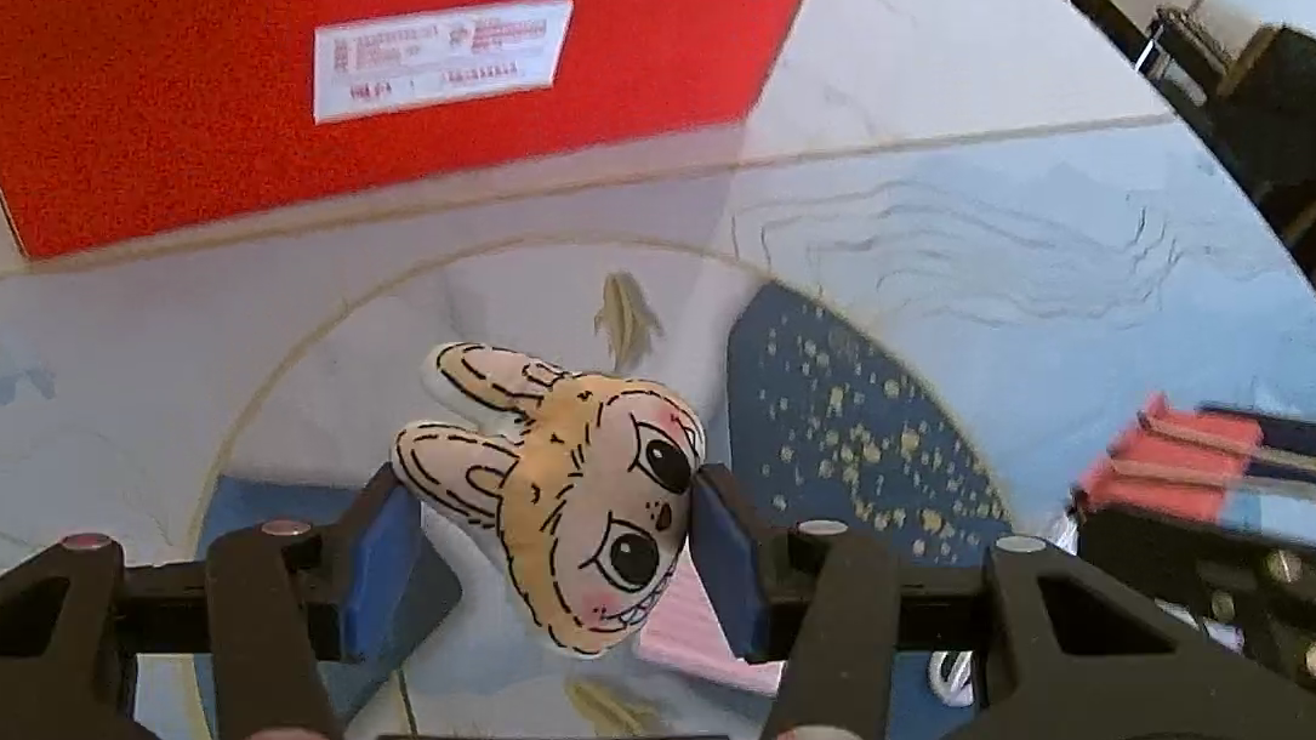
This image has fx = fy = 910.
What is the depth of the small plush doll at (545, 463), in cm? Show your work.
True size: about 3.7 cm
Endpoints: (517, 591), (566, 372)
Apparent size = sqrt((566 - 517)^2 + (591 - 372)^2) = 224 px
Depth = focal length * true size / apparent size = 910 * 3.7 / 224 = 15.0 cm
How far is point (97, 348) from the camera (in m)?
0.247
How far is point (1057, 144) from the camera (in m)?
0.404
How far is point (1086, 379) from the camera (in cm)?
30.7
